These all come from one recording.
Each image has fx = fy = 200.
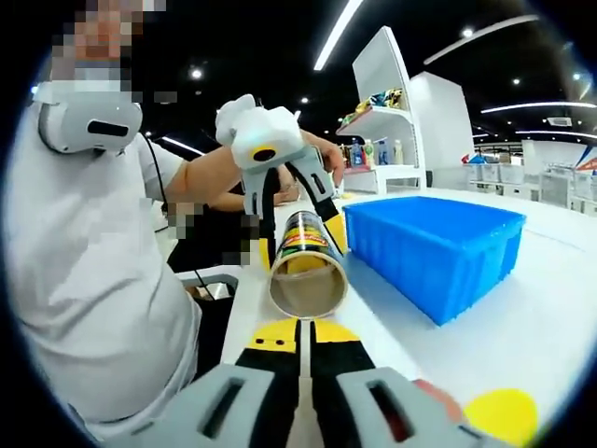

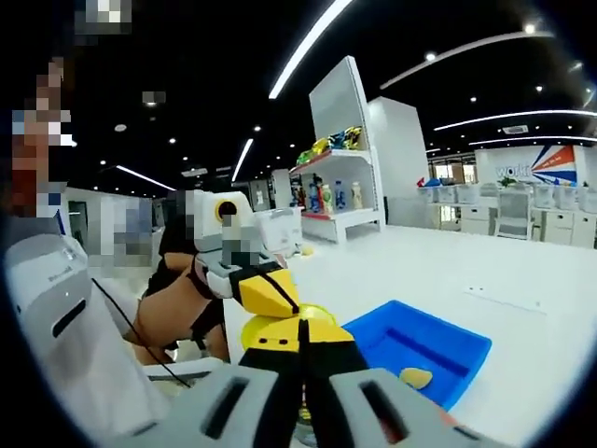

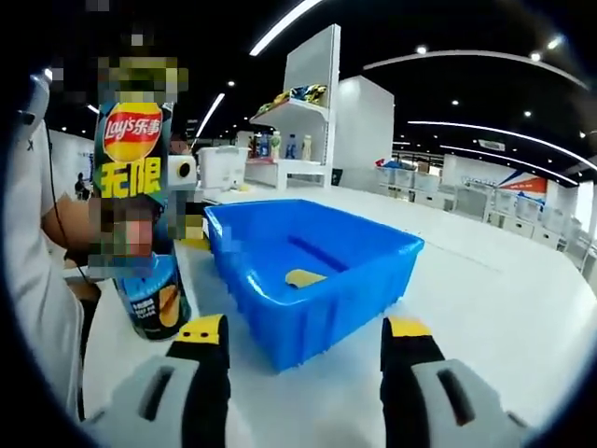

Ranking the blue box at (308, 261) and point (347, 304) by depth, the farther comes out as the blue box at (308, 261).
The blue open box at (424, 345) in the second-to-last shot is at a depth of 25.8 cm.
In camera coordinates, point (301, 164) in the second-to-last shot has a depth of 145.3 cm.
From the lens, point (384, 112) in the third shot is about 287.2 cm away.
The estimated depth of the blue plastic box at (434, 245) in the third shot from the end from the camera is 12.1 cm.
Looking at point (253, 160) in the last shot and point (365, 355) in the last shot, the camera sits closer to point (365, 355) in the last shot.
